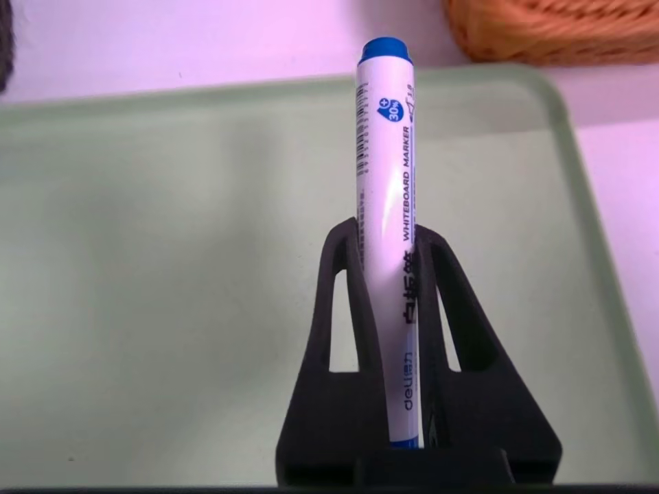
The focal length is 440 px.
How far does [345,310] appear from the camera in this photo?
0.770 feet

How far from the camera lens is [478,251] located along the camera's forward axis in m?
0.25

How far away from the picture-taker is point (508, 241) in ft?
0.82

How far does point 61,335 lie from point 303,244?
0.13 meters

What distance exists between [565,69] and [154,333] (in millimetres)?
300

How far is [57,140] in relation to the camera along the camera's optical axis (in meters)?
0.24

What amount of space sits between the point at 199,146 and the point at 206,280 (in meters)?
0.08

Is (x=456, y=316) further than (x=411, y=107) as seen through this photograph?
No

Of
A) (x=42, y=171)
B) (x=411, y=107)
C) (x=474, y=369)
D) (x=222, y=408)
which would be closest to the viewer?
(x=474, y=369)

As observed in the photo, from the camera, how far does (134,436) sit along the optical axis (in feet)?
0.70

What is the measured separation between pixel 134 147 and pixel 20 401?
0.453ft

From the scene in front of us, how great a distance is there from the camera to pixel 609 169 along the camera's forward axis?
0.883ft

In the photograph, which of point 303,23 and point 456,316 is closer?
point 456,316

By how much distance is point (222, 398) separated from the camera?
0.22 m

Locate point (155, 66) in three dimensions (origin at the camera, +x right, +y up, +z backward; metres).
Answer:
(-0.101, 0.105, -0.262)

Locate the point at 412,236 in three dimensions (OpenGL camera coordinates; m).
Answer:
(0.022, 0.003, -0.117)

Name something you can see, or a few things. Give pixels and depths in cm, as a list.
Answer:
- whiteboard marker [386,226]: 11.5 cm
- green tray [119,274]: 23.1 cm

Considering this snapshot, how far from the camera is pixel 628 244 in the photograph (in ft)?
0.84
